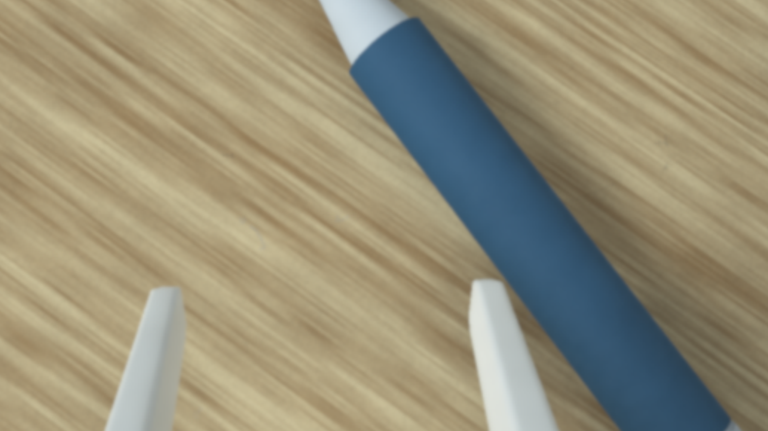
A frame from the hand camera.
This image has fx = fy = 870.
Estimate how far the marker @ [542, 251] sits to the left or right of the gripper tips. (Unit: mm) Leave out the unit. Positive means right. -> 33
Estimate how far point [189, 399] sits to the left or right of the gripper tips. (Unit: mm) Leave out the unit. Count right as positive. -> -22
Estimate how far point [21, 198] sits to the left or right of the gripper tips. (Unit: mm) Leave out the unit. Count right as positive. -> -51
